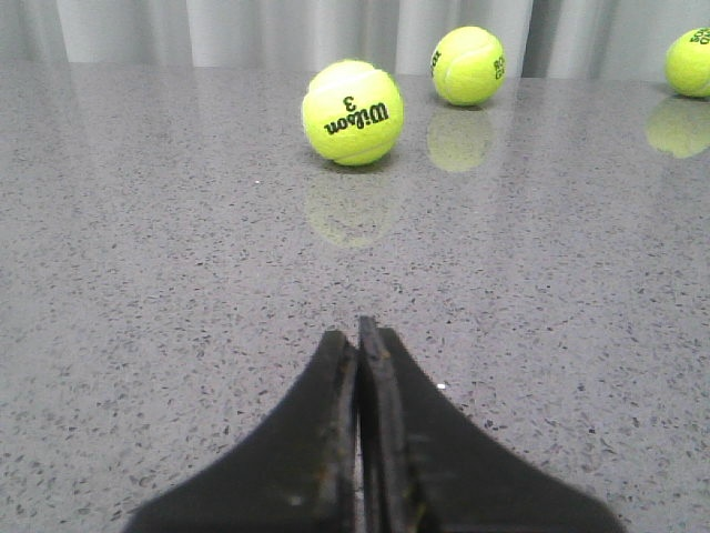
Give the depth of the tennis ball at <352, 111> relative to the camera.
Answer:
34.3 cm
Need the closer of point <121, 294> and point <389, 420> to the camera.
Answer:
point <389, 420>
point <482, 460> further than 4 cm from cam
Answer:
yes
